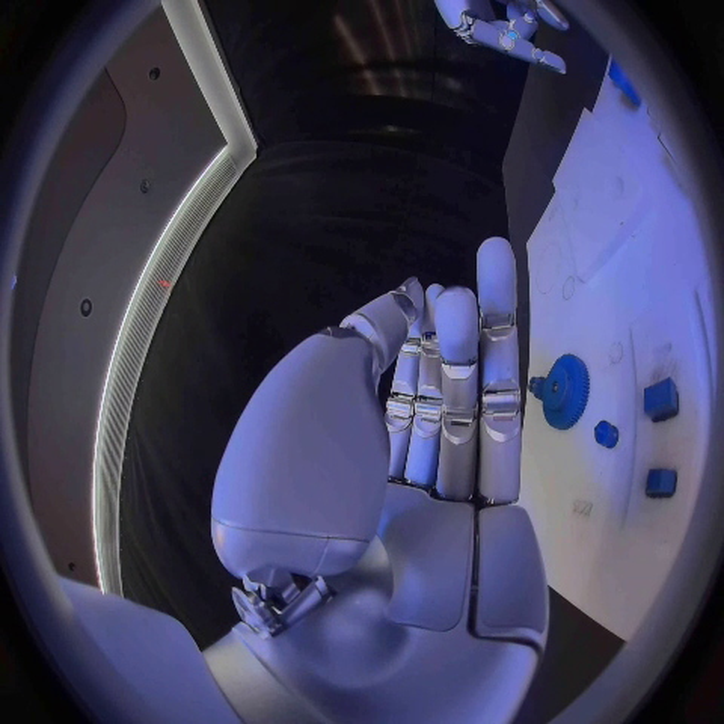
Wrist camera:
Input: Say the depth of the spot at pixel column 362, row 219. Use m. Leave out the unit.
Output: 0.730
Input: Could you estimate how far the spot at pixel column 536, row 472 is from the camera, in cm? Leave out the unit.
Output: 17.0
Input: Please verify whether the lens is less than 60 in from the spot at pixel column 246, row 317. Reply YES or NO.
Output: YES.
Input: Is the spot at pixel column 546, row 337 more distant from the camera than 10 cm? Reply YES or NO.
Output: YES.
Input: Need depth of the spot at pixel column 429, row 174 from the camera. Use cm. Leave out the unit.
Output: 74.1
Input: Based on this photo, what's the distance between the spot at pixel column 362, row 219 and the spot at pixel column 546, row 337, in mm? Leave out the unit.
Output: 720
